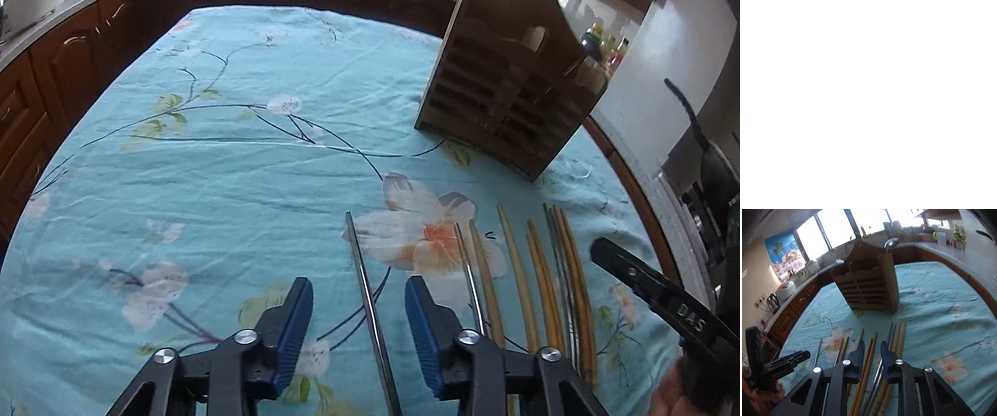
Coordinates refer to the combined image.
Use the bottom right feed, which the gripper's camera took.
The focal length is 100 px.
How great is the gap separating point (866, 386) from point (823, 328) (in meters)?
0.22

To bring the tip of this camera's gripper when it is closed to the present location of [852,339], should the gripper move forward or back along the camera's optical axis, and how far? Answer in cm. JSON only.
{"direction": "forward", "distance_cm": 8.9}

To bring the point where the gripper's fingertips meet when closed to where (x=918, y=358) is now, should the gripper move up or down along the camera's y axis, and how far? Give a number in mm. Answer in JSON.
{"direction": "down", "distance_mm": 32}

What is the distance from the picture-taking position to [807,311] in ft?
1.40

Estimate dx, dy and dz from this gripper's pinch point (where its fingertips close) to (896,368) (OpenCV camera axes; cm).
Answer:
(2.0, 0.6, -5.6)

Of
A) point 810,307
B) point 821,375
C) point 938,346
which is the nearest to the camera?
point 821,375

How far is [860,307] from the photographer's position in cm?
27.8

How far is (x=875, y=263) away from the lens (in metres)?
0.21

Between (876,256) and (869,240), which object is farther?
(869,240)

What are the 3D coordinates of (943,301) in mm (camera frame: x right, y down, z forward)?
(189, -45, 203)

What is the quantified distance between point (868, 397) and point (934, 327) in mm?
177

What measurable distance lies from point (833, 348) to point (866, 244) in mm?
264

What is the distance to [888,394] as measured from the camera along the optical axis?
0.376ft

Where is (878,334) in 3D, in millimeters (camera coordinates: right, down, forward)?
(15, 35, 206)

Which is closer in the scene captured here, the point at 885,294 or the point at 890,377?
the point at 890,377

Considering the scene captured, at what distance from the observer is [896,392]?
0.12 metres

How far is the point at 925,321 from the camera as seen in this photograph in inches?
7.36

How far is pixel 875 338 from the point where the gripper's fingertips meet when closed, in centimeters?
7.2

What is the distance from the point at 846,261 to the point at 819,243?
2.14 m

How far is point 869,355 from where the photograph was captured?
0.18 meters

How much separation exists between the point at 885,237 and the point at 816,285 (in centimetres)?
133.4

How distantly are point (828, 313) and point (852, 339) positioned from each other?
17.2cm

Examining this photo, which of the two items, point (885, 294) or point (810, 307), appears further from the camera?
point (810, 307)

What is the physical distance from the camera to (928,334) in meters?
0.17

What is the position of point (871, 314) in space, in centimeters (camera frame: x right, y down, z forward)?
(-0.2, -1.0, 25.9)

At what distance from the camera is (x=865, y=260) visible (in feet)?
0.70

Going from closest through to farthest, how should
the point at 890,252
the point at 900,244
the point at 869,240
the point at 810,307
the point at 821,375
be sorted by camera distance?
the point at 821,375, the point at 890,252, the point at 810,307, the point at 900,244, the point at 869,240
